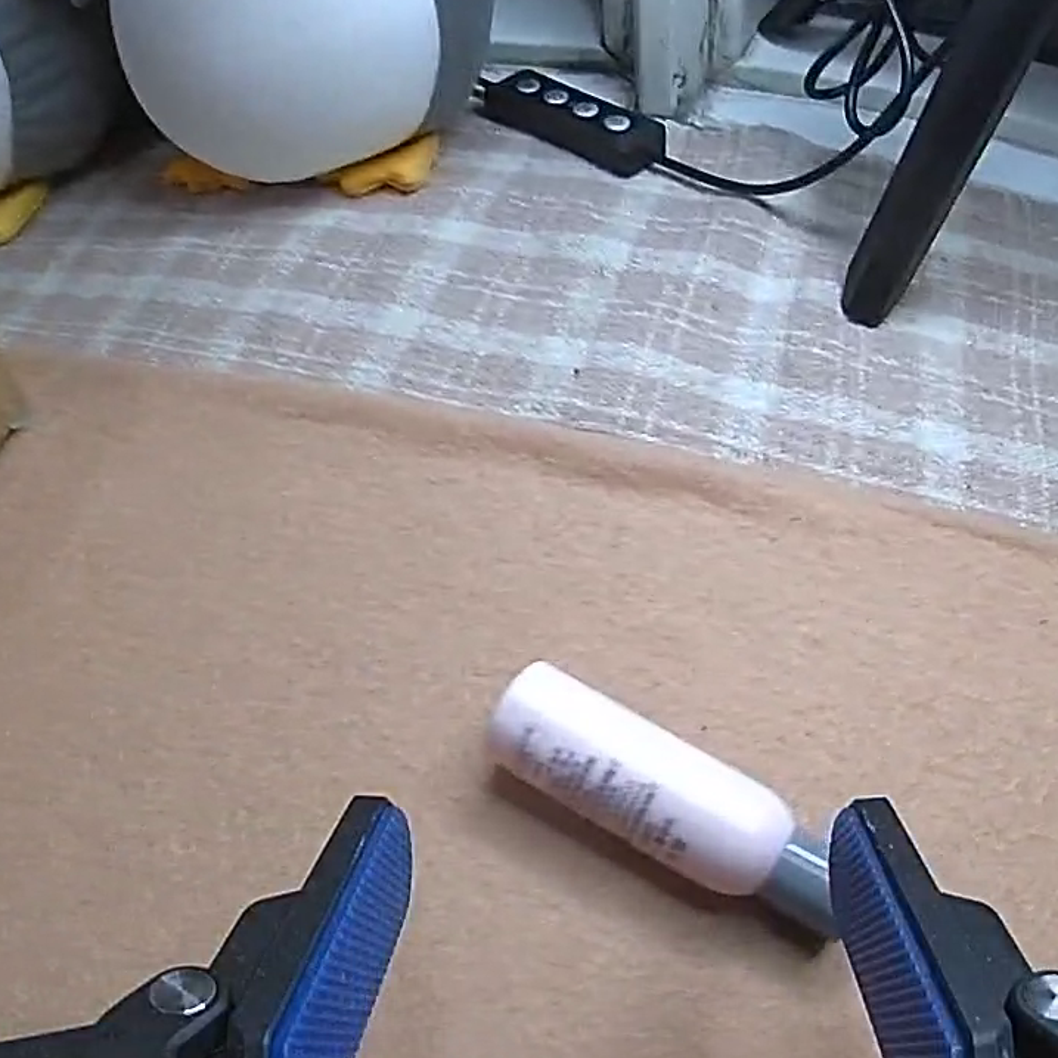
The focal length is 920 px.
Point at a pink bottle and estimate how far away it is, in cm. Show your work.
Pixel: (636, 797)
Endpoints: (642, 856), (704, 752)
Size in the image = √((704 − 642)² + (856 − 752)²) = 121 px
Real size ≈ 2.0 cm
Depth = focal length × real size / size in the image = 920 × 2.0 / 121 = 15.2 cm
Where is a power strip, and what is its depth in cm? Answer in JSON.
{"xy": [577, 111], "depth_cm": 27.3}
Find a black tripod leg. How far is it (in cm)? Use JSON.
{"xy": [968, 89], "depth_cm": 18.3}
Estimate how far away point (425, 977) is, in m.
0.15
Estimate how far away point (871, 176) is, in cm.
26.7
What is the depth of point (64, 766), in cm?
17.0
